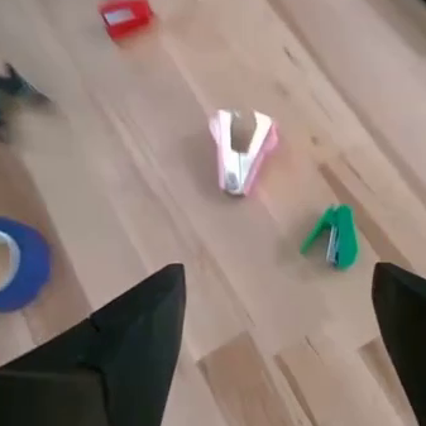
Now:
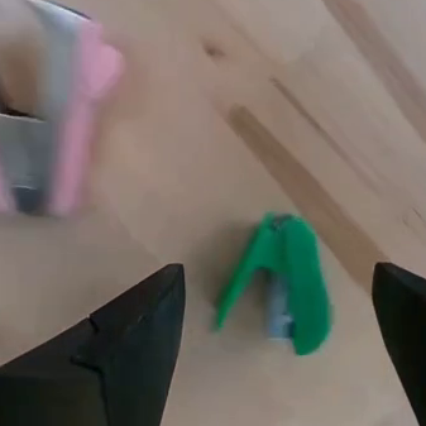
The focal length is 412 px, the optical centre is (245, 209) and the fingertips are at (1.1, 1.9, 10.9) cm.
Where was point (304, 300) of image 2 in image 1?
[344, 240]
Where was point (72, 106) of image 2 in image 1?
[260, 152]
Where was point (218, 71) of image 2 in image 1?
[316, 148]
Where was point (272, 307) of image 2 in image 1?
[329, 244]
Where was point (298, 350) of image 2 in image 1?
[340, 266]
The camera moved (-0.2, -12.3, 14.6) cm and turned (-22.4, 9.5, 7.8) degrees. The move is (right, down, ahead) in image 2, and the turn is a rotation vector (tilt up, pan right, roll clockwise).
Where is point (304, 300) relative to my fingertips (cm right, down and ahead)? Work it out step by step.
Same point in image 1: (344, 240)
Lens distortion: small
Corrected for the turn = (344, 240) rotated by (22.4, -9.5, -7.8) degrees = (269, 66)
Disparity in y = 66 - 300 = -234 px
Pixels from centre = 66 - 209 = -143 px
Depth = (focal length * move down - pixels from centre * move ahead) / disparity = (412 * (-12.3) - (-143) * 14.6) / (-234) = (-5067.6 - (-2087.8)) / (-234) = -2979.8 / (-234) = 12.7 cm
Right of the camera = (x - centre x) * depth / focal length = (304 - 245) * 12.7 / 412 = 1.8 cm
Down from the camera = (y - centre y) * depth / focal length = (300 - 209) * 12.7 / 412 = 2.8 cm
Offset = (right, down, depth) - fingertips = (1.8, 2.8, 12.7) - (1.1, 1.9, 10.9) = (0.7, 0.9, 1.8) cm
Between the fingers? maybe
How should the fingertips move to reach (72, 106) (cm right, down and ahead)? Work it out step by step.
Same point in image 1: (260, 152)
Lens distortion: small
Corrected for the turn = (260, 152) rotated by (22.4, -9.5, -7.8) degrees = (166, -30)
Disparity in y = -30 - 106 = -136 px
Pixels from centre = -30 - 209 = -239 px
Depth = (focal length * move down - pixels from centre * move ahead) / disparity = (412 * (-12.3) - (-239) * 14.6) / (-136) = (-5067.6 - (-3489.4)) / (-136) = -1578.2 / (-136) = 11.6 cm
Right of the camera = (x - centre x) * depth / focal length = (72 - 245) * 11.6 / 412 = -4.9 cm
Down from the camera = (y - centre y) * depth / focal length = (106 - 209) * 11.6 / 412 = -2.9 cm
Offset = (right, down, depth) - fingertips = (-4.9, -2.9, 11.6) - (1.1, 1.9, 10.9) = (-6.0, -4.8, 0.7) cm
Between the fingers? no
